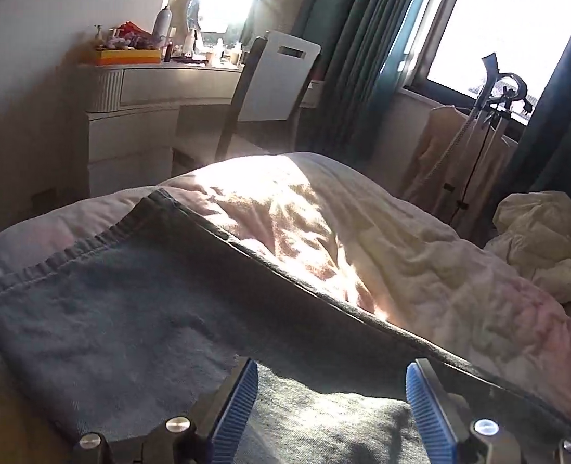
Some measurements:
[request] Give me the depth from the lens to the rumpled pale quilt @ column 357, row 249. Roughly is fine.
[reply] 386 millimetres
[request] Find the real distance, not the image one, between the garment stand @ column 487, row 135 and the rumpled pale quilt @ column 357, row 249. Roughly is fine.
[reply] 1006 millimetres
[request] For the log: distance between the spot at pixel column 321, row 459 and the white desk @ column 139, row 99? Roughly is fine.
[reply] 1061 millimetres
